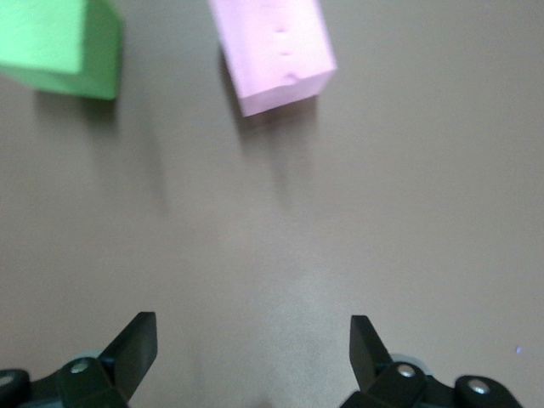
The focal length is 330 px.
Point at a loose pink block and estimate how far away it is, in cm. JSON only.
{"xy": [272, 51], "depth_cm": 19.5}
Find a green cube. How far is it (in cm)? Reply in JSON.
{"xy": [59, 43], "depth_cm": 18.5}
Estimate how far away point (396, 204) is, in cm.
27.0
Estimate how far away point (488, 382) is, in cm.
9.6
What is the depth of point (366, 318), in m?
0.145
